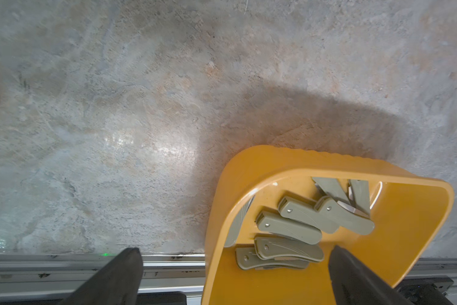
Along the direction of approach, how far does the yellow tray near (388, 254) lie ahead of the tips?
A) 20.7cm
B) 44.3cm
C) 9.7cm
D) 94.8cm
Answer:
C) 9.7cm
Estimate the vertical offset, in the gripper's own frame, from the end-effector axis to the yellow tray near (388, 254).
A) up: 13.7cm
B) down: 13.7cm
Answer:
B) down: 13.7cm
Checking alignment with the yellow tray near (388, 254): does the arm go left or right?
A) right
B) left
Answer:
A) right
